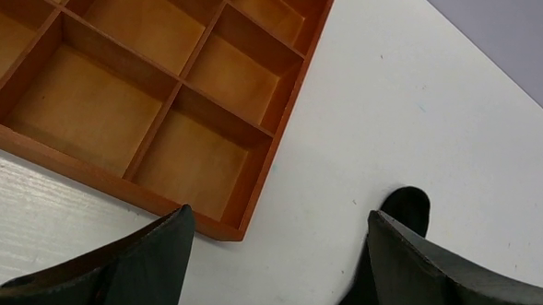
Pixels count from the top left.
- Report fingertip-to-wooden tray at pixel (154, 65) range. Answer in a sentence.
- The Euclidean distance from the gripper fingertips to the wooden tray is 16.7 centimetres.
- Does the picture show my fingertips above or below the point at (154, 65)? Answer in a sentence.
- The fingertips appear below the point at (154, 65) in the picture.
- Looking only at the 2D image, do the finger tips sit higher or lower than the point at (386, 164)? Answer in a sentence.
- In the 2D image, the finger tips appear lower than the point at (386, 164).
